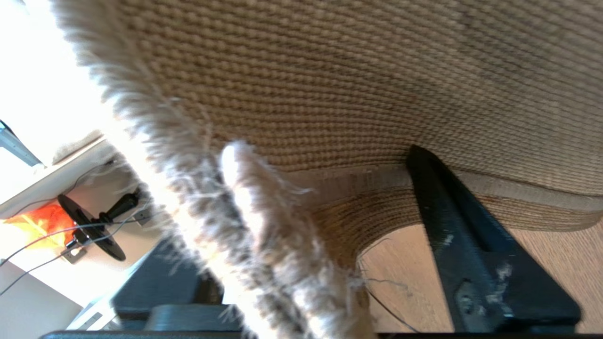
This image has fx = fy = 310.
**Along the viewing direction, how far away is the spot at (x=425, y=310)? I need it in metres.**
0.800 m

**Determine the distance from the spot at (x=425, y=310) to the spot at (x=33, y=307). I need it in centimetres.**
134.5 cm

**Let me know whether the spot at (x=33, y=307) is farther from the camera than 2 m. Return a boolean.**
False

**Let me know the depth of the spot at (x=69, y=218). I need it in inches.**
61.7 in

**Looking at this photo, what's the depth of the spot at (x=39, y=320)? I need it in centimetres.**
109.8 cm

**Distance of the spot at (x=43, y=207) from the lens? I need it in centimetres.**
153.5 cm

